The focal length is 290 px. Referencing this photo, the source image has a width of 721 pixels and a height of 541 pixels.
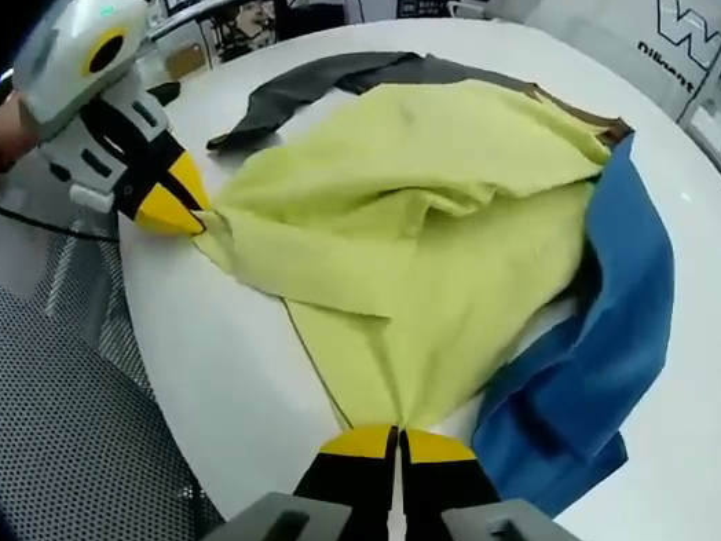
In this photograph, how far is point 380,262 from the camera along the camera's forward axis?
0.142m

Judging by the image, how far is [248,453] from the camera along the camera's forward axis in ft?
0.360

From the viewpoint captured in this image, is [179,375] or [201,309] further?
[201,309]

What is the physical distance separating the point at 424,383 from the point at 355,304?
0.155 ft

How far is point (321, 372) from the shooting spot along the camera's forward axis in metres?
0.125

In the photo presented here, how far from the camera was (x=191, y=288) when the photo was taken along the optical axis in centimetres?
16.4

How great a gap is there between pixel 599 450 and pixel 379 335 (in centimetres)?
12.9

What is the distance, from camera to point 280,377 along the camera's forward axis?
12.9cm

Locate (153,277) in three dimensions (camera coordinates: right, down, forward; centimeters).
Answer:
(-15.3, 0.1, 17.4)

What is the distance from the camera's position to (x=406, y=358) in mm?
123

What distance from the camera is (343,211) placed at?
158mm

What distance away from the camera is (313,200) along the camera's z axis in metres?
0.158

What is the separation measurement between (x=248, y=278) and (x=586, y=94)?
583 millimetres

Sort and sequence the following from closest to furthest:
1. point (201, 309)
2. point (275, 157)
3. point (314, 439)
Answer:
1. point (314, 439)
2. point (201, 309)
3. point (275, 157)

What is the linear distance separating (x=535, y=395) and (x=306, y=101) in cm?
31.5

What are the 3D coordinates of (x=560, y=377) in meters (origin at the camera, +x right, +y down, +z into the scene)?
(0.090, 0.048, 0.102)

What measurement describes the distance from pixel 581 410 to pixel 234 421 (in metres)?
0.167

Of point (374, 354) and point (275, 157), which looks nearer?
point (374, 354)

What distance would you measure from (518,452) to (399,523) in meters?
0.062

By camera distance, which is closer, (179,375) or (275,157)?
(179,375)

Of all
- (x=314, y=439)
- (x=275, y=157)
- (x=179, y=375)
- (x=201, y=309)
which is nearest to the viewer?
(x=314, y=439)

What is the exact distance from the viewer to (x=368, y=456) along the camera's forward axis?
3.25 inches

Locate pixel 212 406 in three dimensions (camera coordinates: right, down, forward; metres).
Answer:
(-0.078, 0.067, 0.123)
